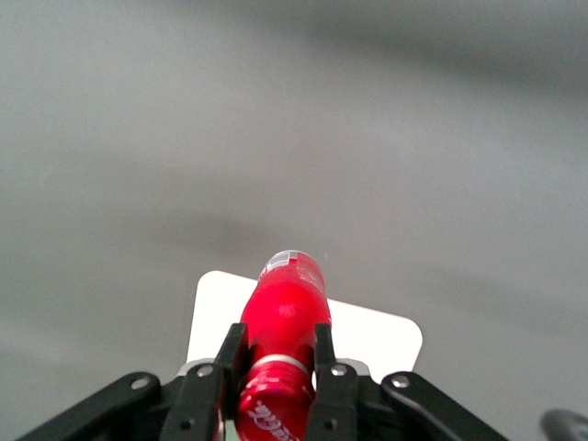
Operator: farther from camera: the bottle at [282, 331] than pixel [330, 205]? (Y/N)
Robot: N
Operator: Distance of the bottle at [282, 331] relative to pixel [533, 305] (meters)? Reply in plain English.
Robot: It's about 0.397 m.
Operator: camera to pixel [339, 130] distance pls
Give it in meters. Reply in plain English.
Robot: Looks like 0.379 m.
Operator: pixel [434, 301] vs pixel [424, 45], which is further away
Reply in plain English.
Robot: Probably pixel [434, 301].
